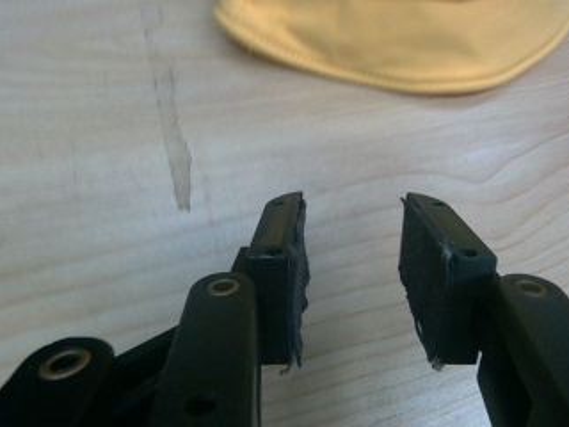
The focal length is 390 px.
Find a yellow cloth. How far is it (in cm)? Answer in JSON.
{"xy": [422, 47], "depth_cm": 16.1}
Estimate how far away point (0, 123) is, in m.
0.161
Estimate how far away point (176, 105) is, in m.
0.169
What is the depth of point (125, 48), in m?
0.178
